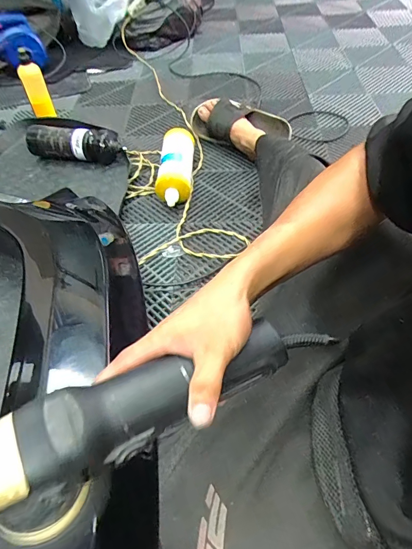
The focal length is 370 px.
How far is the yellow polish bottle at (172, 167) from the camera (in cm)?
92.6
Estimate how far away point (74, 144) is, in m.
0.96
